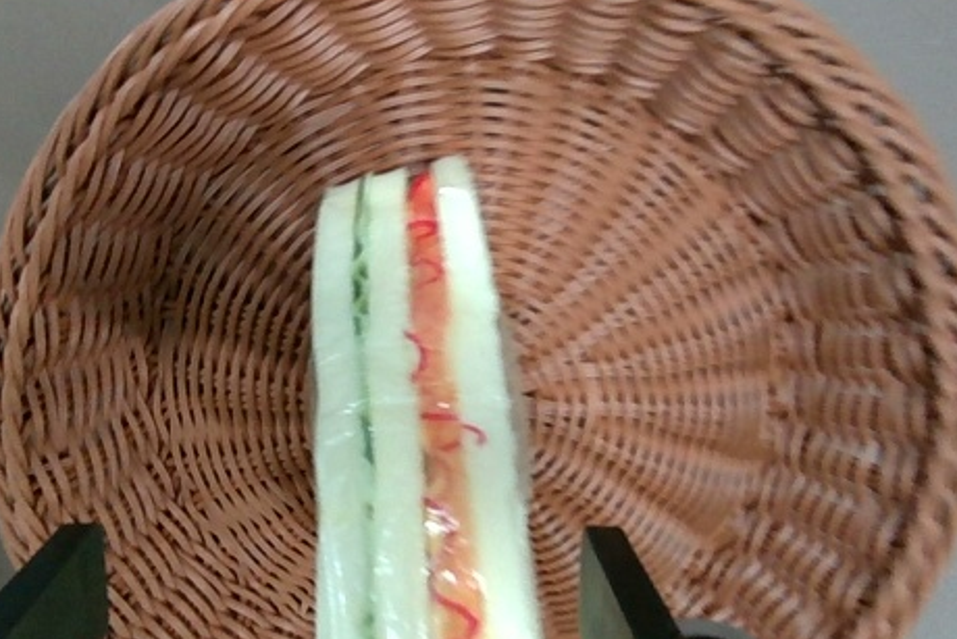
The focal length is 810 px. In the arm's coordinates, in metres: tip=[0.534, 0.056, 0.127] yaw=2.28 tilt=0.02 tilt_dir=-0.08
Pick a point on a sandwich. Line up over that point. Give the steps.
Sandwich: at (425, 436)
Where the gripper would land: (359, 477)
Gap right in the image ≈ 0.016 m
Gap up in the image ≈ 0.008 m
Image right, in the arm's axes = (cos(yaw), sin(yaw)) = (cos(2.28), sin(2.28)) = (-0.651, 0.759)
Image up, in the arm's axes = (-sin(yaw), cos(yaw)) = (-0.759, -0.651)
Move = gap right × image right + gap up × image up = 0.016 × (-0.651, 0.759) + 0.008 × (-0.759, -0.651) = (-0.016, 0.007) m
New position = tip + move = (0.534, 0.056) + (-0.016, 0.007) = (0.518, 0.063) m
Length of the move = √((-0.016)² + 0.007²) = 0.017 m
Lined up already (within 0.02 m)? 0.017 < 0.02, so yes
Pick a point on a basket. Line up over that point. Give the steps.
Basket: at (157, 311)
Where the gripper would land: (359, 477)
Gap right in the image ≈ -0.073 m
Gap up in the image ≈ 0.022 m
Image right, in the arm's axes = (cos(yaw), sin(yaw)) = (cos(2.28), sin(2.28)) = (-0.651, 0.759)
Image up, in the arm's axes = (-sin(yaw), cos(yaw)) = (-0.759, -0.651)
Move = gap right × image right + gap up × image up = -0.073 × (-0.651, 0.759) + 0.022 × (-0.759, -0.651) = (0.031, -0.070) m
New position = tip + move = (0.534, 0.056) + (0.031, -0.070) = (0.565, -0.014) m
Length of the move = √(0.031² + (-0.070)²) = 0.077 m
Lined up already (within 0.02 m)? 0.077 ≥ 0.02, so no
